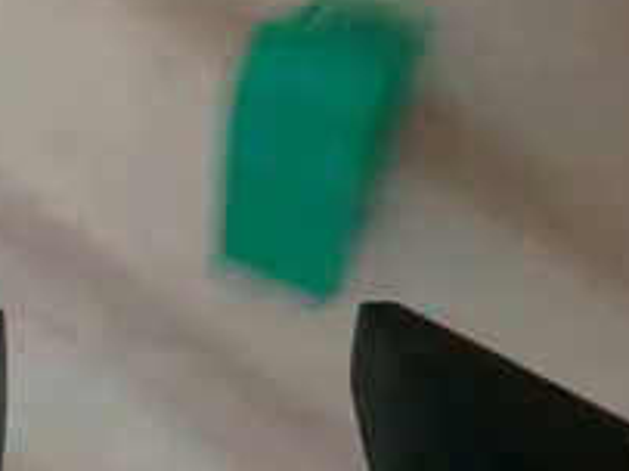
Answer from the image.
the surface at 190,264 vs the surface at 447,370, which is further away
The surface at 190,264.
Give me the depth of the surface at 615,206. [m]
0.138 m.
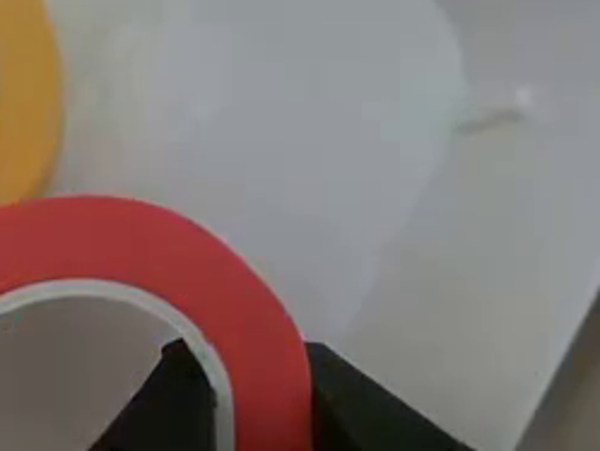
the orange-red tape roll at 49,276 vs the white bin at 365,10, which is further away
The white bin.
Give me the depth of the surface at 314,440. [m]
0.091 m.
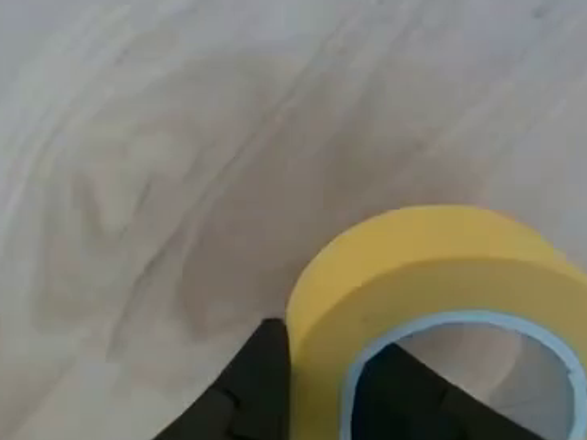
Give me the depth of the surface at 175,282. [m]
0.120 m.
